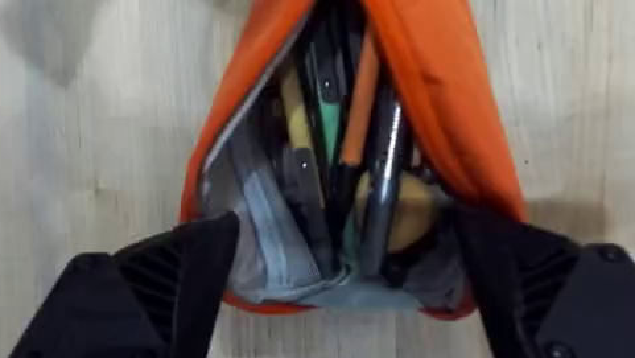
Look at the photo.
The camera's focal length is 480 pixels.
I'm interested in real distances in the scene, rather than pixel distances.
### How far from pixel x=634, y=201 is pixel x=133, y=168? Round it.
~0.27 m

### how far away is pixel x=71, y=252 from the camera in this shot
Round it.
~0.28 m

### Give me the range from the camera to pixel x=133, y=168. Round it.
~0.28 m

